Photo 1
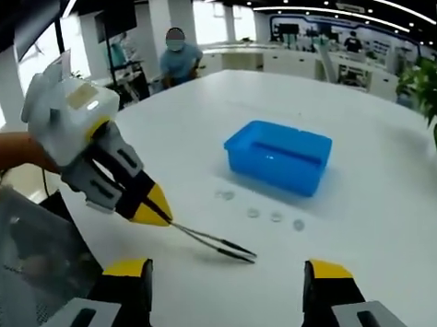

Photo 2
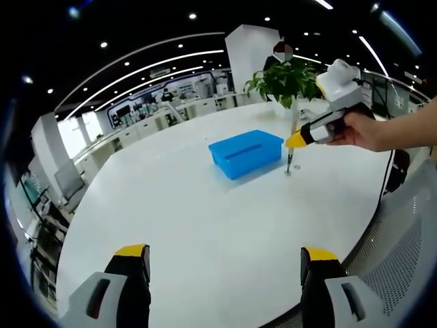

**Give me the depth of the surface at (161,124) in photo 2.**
100.4 inches

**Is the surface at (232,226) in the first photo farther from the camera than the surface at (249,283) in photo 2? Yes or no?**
Yes

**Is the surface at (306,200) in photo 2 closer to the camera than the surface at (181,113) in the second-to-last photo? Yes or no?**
Yes

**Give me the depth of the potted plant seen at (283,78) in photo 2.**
19.6 inches

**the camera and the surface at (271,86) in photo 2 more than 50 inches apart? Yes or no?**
No

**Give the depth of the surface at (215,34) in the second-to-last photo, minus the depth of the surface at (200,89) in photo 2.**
71.5 inches

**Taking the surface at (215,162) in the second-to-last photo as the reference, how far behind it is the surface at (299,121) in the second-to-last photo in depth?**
4.6 inches

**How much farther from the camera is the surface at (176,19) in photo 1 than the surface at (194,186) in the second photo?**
107.0 inches

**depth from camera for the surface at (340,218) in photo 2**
7.1 inches

